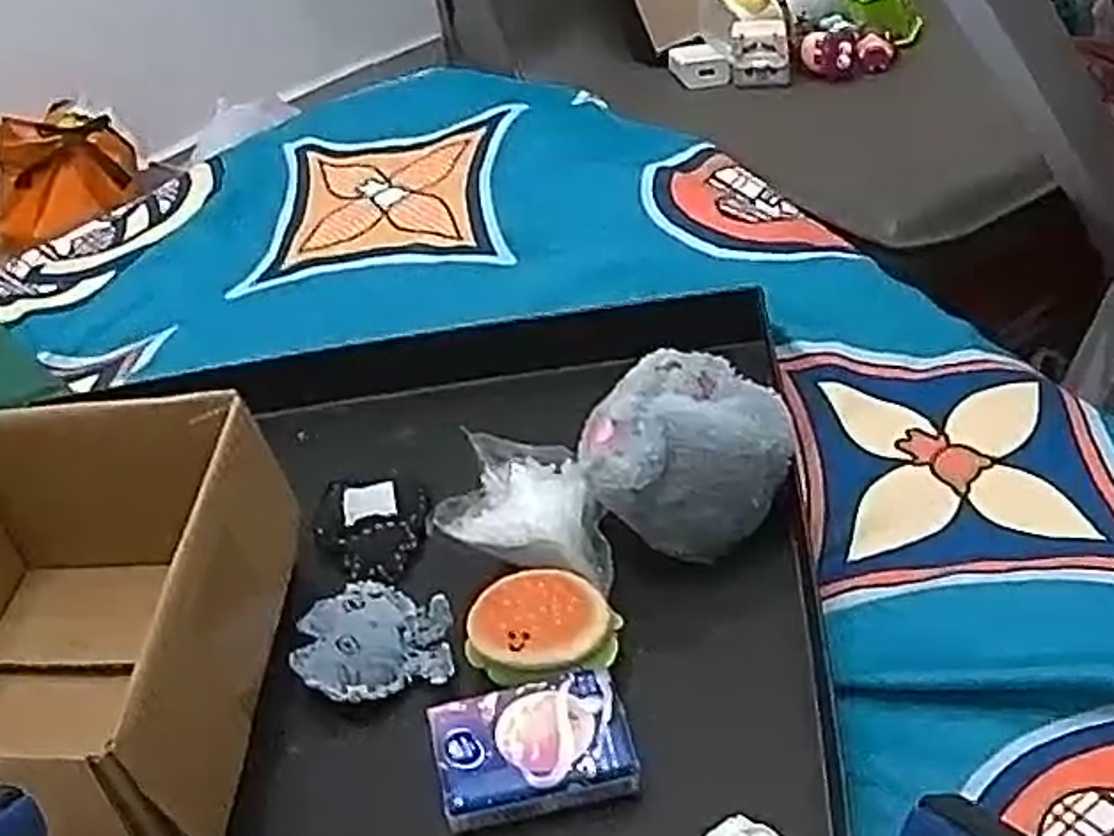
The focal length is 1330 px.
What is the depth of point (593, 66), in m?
1.03
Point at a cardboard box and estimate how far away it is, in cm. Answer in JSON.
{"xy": [61, 620], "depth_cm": 60.2}
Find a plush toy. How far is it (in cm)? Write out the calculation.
Pixel: (682, 451)
Endpoints: (616, 387), (765, 513)
Size in pixels = √((765 - 616)² + (513 - 387)²) = 195 px
Real size ≈ 8.1 cm
Distance = focal length × real size / size in pixels = 1330 × 8.1 / 195 = 55.2 cm
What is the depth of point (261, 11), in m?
1.88
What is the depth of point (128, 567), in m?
0.62
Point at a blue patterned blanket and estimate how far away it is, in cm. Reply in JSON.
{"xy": [1075, 636], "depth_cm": 48.3}
